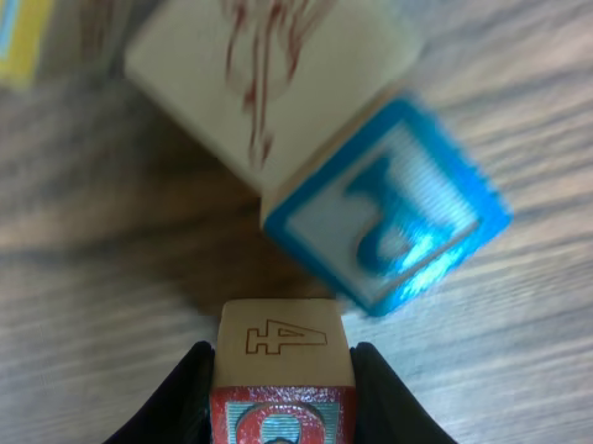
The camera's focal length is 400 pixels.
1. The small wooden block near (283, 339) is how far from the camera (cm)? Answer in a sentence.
The depth of the small wooden block near (283, 339) is 8.6 centimetres.
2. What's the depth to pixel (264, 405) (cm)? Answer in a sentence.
The camera sees pixel (264, 405) at a depth of 7.6 centimetres.
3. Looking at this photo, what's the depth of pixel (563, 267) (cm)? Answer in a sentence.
Pixel (563, 267) appears at a camera distance of 10.6 centimetres.
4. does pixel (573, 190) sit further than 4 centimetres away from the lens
Yes.
